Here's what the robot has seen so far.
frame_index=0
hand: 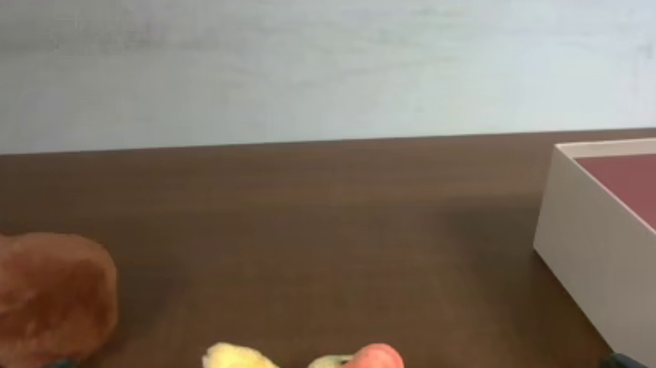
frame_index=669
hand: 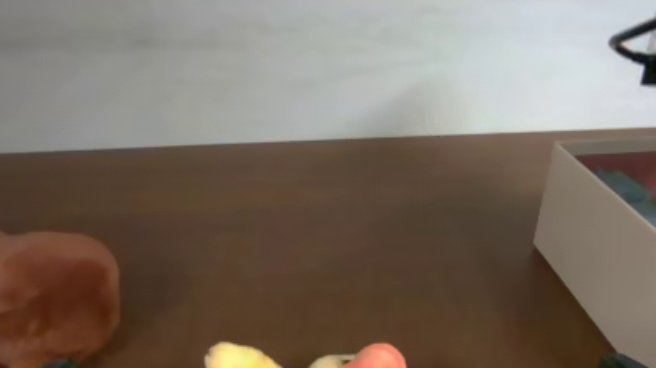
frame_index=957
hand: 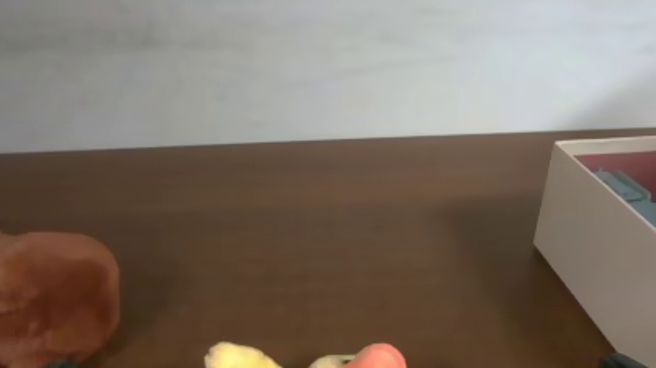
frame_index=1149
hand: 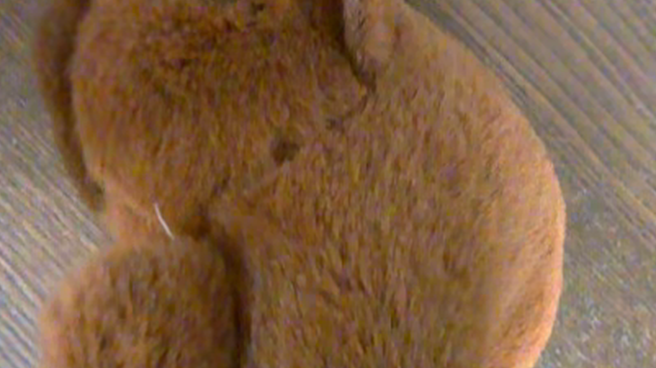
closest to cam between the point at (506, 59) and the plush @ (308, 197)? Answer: The plush @ (308, 197) is nearer the lens.
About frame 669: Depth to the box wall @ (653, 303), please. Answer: Looks like 28.6cm.
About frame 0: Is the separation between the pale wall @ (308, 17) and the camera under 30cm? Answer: Nope
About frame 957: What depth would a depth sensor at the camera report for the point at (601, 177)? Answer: Around 37.8cm.
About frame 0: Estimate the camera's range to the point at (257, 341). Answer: 33.8cm or so.
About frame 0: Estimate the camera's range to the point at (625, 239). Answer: Maybe 30.4cm.
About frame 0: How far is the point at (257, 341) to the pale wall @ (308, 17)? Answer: About 34.3cm, straight-line.
